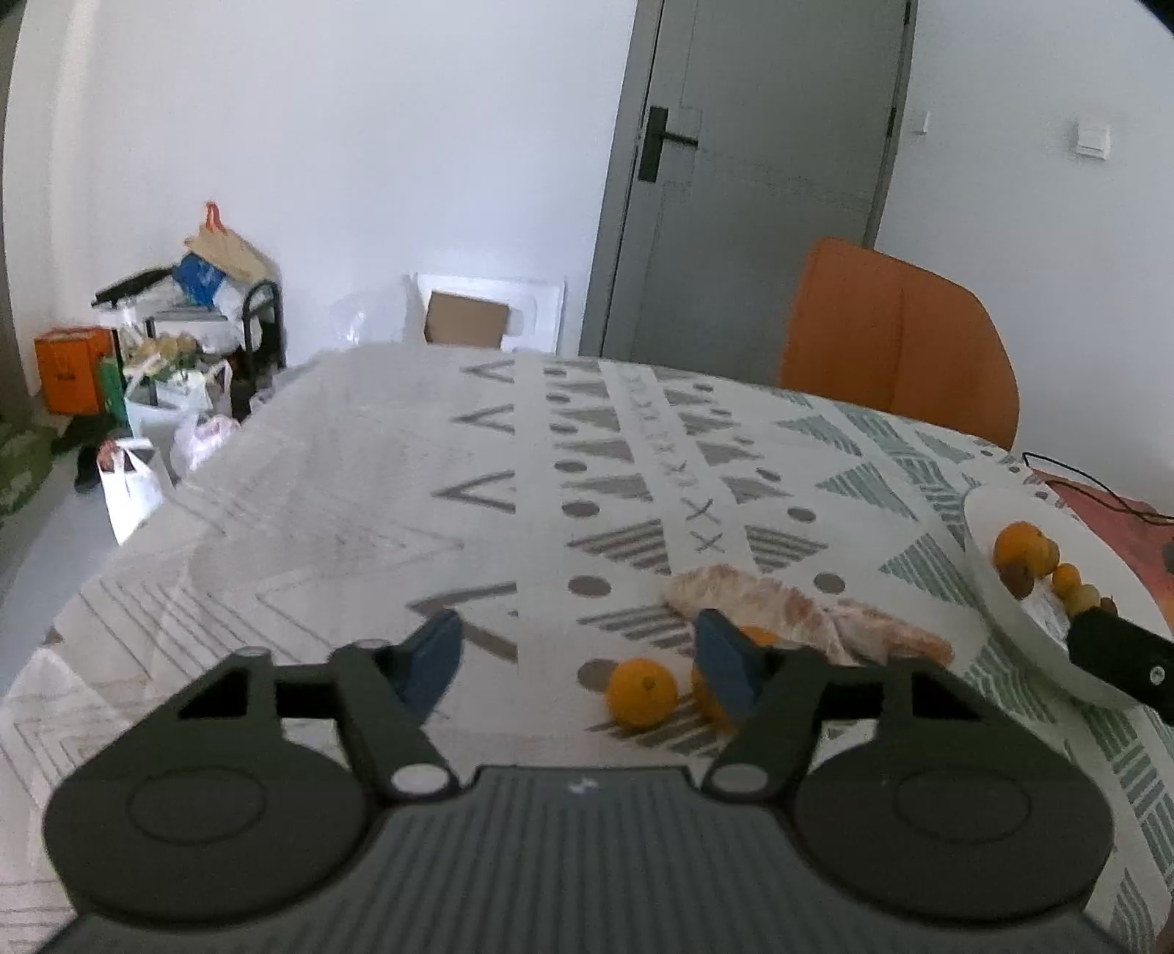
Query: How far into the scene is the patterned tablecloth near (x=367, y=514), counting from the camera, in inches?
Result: 10.0 inches
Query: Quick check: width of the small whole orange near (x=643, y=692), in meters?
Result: 0.025 meters
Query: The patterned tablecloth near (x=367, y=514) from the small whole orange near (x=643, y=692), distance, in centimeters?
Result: 15.8 centimeters
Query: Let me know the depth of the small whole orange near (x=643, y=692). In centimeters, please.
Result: 17.5 centimeters
